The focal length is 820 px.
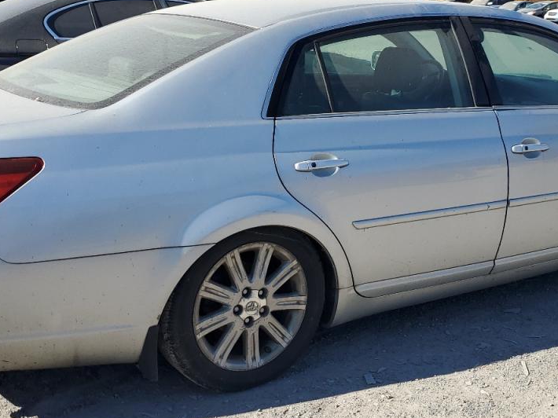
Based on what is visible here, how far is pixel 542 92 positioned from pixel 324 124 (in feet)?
4.76

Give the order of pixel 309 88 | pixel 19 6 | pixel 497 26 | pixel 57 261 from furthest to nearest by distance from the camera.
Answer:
pixel 19 6
pixel 497 26
pixel 309 88
pixel 57 261

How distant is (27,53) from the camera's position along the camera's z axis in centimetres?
713

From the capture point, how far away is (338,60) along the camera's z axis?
11.8 ft

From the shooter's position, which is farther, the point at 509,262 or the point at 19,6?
the point at 19,6

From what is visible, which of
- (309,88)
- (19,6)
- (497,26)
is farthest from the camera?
(19,6)

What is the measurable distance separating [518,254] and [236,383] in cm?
160

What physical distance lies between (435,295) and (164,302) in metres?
1.42

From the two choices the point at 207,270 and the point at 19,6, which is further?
the point at 19,6

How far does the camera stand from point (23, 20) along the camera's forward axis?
7218 mm

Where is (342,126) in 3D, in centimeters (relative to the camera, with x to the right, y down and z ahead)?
(27, -35, 344)

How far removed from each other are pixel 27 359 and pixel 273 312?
39.0 inches

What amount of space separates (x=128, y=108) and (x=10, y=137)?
443mm

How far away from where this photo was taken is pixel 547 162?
3956 mm

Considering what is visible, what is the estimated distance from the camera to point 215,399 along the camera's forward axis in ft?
10.9

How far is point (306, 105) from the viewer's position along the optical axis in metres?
3.41

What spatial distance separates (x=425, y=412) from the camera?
3.25m

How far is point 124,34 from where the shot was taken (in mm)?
3916

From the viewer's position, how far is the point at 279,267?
3387mm

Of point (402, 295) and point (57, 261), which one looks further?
point (402, 295)

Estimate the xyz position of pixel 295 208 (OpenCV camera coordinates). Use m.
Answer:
(0.06, 0.00, 3.25)

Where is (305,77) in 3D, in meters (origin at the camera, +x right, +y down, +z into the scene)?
(0.11, -0.56, 3.45)

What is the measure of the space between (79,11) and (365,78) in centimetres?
453
